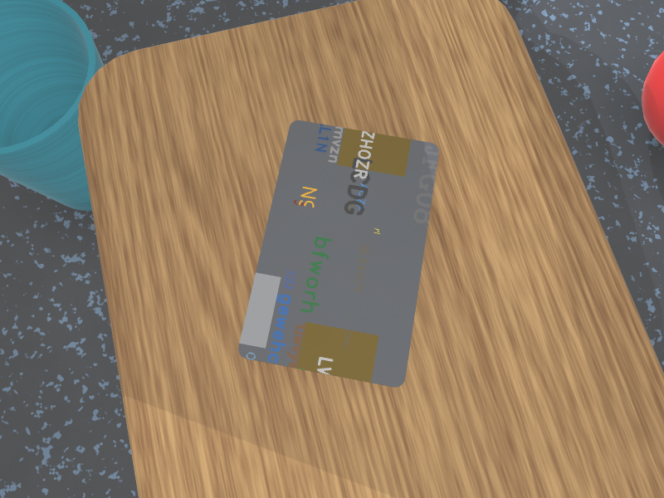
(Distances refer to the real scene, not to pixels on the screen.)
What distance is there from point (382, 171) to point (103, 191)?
3.83 inches

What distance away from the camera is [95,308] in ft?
1.084

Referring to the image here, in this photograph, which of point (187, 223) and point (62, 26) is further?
point (62, 26)

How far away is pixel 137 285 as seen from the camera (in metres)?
0.186

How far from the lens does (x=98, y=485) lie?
0.304m

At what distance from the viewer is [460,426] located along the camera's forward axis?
174 mm

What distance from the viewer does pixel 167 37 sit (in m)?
0.382

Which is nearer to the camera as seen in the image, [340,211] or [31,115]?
[340,211]

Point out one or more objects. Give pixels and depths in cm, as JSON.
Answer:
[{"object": "card", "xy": [342, 254], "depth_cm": 18.8}]

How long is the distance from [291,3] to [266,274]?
27.1cm

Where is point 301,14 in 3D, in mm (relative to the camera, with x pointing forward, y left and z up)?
(215, 12, 90)

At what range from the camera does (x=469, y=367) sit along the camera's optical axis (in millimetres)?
179

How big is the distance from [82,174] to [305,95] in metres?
0.150

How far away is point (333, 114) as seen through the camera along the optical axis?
0.204 metres

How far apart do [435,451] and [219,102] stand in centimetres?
14.0

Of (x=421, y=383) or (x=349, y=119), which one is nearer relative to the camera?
(x=421, y=383)

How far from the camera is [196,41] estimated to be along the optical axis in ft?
0.694

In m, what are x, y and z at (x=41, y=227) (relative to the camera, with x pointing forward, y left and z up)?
(0.344, 0.178, 0.013)
